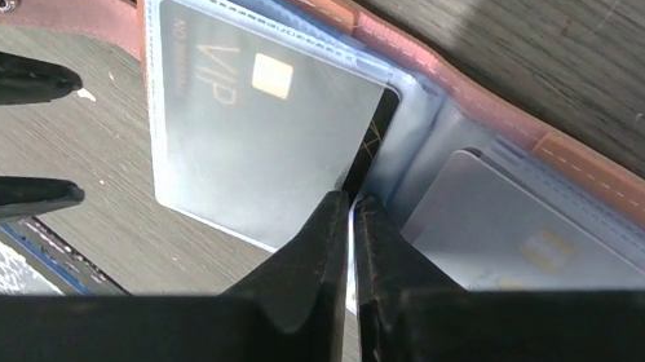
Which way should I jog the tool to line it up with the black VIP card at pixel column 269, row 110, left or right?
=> left
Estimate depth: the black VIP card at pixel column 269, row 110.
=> 12.9cm
